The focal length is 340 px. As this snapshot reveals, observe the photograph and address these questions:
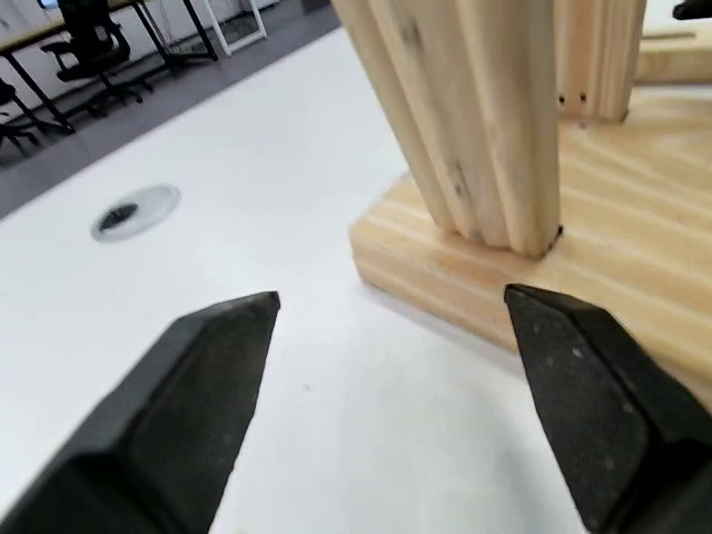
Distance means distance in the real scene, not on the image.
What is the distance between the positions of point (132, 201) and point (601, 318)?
315 millimetres

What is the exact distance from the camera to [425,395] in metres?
0.12

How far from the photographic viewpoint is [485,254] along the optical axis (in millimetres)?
126

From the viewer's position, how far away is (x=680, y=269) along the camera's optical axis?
0.346 ft

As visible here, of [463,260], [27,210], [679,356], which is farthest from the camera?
[27,210]

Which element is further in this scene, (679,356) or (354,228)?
(354,228)

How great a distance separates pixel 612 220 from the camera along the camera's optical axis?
0.12 metres

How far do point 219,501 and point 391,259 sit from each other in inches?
3.92

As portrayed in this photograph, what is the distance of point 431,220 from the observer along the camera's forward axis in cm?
14.5

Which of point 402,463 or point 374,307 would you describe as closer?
point 402,463

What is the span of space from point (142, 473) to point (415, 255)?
0.11m

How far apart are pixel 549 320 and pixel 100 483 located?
0.08 metres

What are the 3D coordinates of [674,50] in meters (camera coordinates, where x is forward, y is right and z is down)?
(0.205, 0.191, -0.147)

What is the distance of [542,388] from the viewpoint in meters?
0.08

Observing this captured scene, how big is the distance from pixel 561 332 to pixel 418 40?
0.07m

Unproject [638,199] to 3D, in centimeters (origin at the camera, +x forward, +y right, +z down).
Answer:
(12.8, 10.2, -3.2)

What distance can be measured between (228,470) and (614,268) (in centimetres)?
12.4

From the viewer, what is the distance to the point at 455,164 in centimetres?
10.2

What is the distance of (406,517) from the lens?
9.8 centimetres

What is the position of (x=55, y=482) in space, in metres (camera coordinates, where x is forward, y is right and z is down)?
(0.041, -0.039, 0.025)

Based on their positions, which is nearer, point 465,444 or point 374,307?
point 465,444

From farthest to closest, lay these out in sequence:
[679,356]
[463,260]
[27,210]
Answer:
1. [27,210]
2. [463,260]
3. [679,356]

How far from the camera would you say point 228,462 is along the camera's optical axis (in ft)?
0.23
